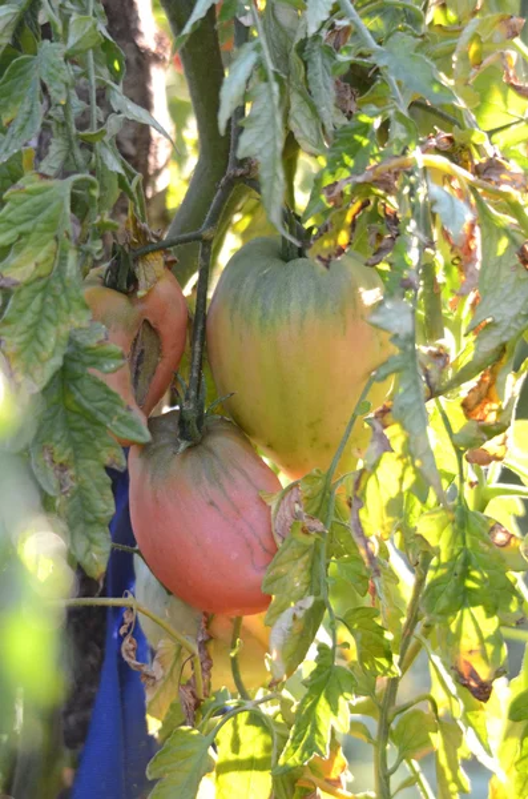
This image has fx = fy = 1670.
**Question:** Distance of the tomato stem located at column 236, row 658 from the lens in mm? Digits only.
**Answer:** 768

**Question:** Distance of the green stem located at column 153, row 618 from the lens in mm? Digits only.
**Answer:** 768

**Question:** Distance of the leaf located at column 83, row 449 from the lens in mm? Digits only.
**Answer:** 611

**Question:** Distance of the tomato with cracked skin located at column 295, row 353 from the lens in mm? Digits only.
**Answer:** 691

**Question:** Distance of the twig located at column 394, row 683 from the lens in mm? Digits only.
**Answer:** 773

